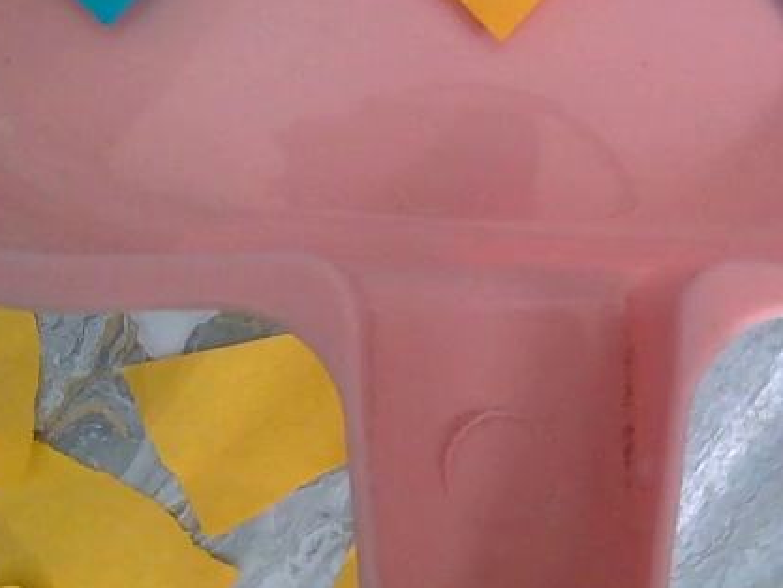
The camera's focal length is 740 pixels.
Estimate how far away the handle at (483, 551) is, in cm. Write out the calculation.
Real span ≈ 2.3 cm
Edge pixels: (359, 551), (669, 551)
Span in pixels = 669 - 359 = 310 px
Distance from the camera = focal length × real span / span in pixels = 740 × 2.3 / 310 = 5.5 cm
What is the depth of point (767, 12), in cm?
9.1
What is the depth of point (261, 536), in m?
0.203
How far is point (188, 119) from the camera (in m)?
0.087
